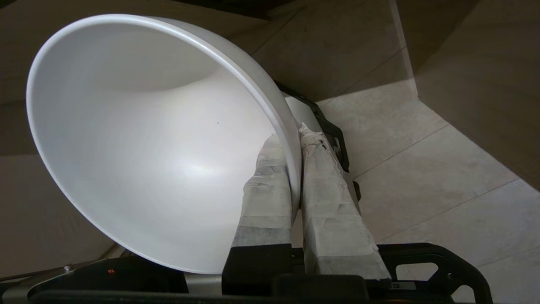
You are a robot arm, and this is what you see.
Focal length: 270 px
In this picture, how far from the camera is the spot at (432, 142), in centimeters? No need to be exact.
105 cm
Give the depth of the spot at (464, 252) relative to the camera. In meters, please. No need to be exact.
1.22 m
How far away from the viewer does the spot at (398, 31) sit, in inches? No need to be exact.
36 in
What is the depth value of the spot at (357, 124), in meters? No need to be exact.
1.08 m
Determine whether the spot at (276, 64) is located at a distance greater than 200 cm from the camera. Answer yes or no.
no
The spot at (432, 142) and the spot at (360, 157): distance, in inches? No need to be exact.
11 in
